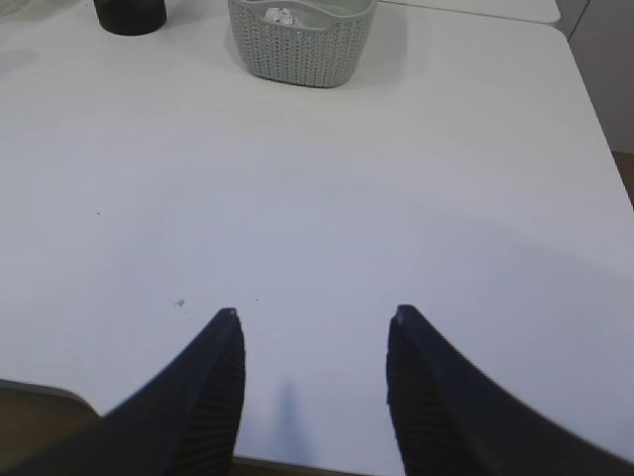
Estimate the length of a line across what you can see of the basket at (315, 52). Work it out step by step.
Actual size ≈ 13.4 cm
Edges: (237, 43), (364, 43)
Size in the image = 364 - 237 = 127 px
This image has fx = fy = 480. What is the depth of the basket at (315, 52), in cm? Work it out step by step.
Distance = focal length * actual size / size in the image = 480 * 13.4 / 127 = 50.6 cm
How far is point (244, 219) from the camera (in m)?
0.415
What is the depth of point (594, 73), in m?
1.275
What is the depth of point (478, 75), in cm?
57.8
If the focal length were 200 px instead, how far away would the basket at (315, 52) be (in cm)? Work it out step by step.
Distance = focal length * actual size / size in the image = 200 * 13.4 / 127 = 21.1 cm
